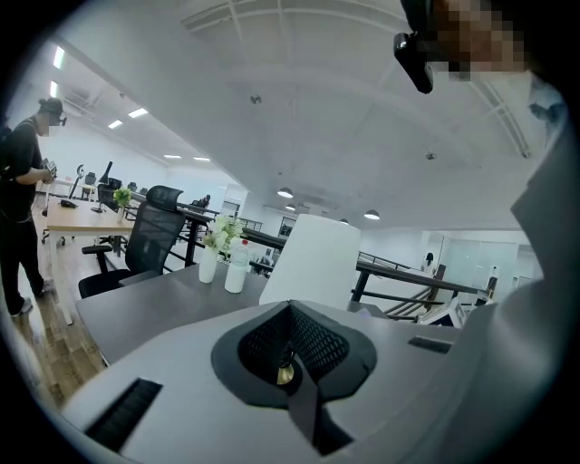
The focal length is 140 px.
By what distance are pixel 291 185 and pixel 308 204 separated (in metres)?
1.848

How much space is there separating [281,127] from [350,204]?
188.34 inches

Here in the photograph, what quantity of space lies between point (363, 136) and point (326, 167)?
1711 millimetres

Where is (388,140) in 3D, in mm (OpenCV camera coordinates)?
(2273, -2122, 2430)

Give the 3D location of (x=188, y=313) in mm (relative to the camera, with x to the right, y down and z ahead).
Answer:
(-332, 269, 347)

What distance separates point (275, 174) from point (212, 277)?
5.684m

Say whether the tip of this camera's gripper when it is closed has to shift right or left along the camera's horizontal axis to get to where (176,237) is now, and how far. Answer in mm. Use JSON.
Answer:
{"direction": "left", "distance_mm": 755}

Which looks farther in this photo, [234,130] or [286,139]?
[286,139]

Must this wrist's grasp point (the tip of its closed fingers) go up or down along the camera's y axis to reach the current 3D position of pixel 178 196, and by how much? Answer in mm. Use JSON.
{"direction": "up", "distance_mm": 294}

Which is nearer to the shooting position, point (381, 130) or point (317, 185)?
point (381, 130)

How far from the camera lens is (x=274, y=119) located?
9.186ft

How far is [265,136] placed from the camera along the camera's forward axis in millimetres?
3465

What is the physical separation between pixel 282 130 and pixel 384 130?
2498mm

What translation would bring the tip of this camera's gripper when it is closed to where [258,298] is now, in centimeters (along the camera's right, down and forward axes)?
(-15.8, 26.6, 48.8)

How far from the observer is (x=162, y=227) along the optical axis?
2.410 feet

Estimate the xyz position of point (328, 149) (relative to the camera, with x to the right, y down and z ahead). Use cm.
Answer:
(108.1, -231.3, 349.1)

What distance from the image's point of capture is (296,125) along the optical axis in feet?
9.511

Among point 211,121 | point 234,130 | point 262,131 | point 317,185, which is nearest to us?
point 211,121

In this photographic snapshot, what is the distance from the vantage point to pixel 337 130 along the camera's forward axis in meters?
2.728

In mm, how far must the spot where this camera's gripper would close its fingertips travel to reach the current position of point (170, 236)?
1010

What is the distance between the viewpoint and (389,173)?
11.342ft

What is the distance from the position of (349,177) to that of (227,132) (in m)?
3.983

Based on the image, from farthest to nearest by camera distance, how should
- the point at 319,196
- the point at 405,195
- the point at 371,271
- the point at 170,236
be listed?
the point at 319,196 → the point at 405,195 → the point at 371,271 → the point at 170,236

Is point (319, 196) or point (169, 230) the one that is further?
point (319, 196)

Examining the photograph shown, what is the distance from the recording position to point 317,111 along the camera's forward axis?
2.378 meters

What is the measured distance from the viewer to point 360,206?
6108 mm

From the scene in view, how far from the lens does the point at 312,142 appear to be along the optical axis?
3.374 meters
